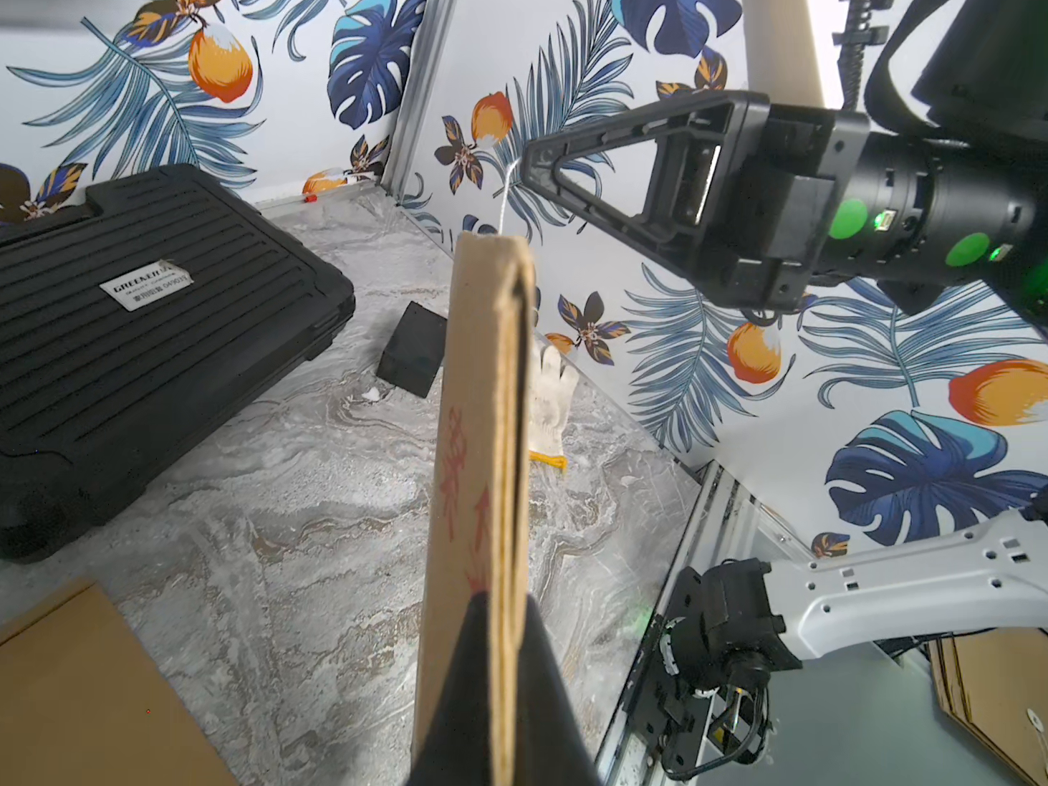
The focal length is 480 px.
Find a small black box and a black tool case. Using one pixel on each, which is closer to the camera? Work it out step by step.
Small black box: pixel (414, 350), depth ≈ 60.3 cm
Black tool case: pixel (23, 395), depth ≈ 35.4 cm
Comparison: 35.4 < 60.3
Answer: black tool case
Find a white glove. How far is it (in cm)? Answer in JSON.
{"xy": [552, 375], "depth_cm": 72.6}
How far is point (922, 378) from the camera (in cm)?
56.0
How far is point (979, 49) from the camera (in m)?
0.188
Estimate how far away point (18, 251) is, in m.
0.429
